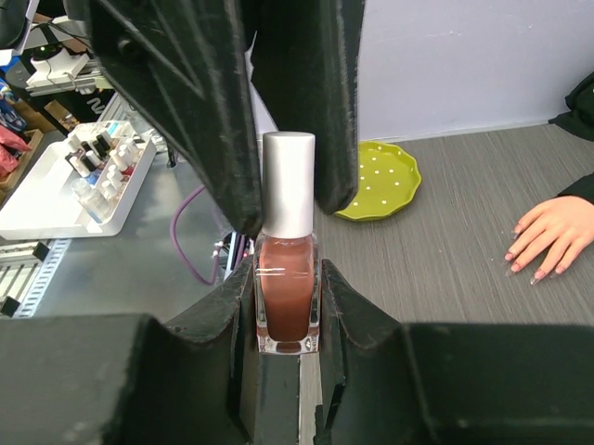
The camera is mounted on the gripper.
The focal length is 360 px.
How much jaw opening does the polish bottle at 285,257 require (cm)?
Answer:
1.8 centimeters.
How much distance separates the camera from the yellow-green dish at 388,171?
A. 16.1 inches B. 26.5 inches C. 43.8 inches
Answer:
B.
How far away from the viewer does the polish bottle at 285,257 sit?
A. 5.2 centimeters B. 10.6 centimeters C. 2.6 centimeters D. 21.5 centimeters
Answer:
B.
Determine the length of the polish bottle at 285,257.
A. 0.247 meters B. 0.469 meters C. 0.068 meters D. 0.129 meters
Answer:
C.
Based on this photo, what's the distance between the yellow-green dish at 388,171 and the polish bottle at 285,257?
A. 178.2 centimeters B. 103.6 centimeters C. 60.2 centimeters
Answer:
C.
